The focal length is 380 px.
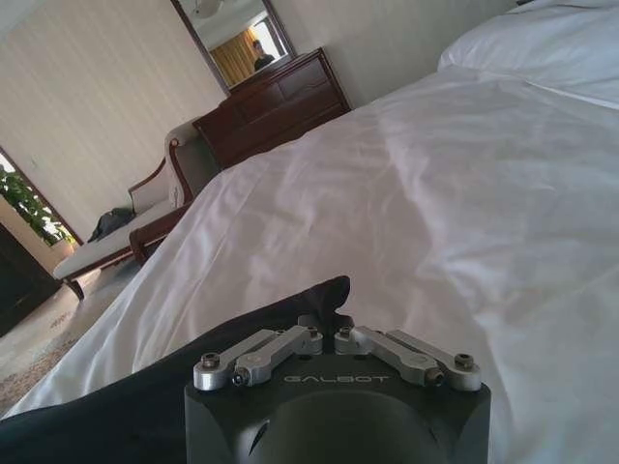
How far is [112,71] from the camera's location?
3.355m

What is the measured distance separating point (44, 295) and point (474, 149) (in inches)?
203.58

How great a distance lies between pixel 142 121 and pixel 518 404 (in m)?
3.868

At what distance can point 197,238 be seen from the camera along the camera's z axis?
94.2cm

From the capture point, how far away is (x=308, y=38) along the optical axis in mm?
3094

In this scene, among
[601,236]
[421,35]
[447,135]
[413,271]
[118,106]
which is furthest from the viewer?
[118,106]

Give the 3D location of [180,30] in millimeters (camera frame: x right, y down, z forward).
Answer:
(-1049, -1726, 3156)

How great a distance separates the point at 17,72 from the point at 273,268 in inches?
162.81

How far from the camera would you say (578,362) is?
249 mm

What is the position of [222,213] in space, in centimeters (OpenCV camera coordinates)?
(-21.5, -5.8, 99.1)

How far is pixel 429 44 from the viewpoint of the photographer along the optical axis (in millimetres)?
3029

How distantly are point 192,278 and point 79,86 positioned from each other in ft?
11.811

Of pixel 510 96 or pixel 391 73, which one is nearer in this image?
pixel 510 96

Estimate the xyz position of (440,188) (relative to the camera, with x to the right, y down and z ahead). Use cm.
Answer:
(19.4, -6.8, 54.1)

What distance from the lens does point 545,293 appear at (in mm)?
320

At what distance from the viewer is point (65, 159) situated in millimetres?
3775

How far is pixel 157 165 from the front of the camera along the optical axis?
371.9cm

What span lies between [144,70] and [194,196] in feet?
4.275

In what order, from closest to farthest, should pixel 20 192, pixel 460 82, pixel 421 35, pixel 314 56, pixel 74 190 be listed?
pixel 460 82 < pixel 314 56 < pixel 421 35 < pixel 74 190 < pixel 20 192

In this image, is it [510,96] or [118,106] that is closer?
[510,96]

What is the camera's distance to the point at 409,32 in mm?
3002

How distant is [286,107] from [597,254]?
110.12 inches

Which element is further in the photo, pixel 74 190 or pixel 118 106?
pixel 74 190
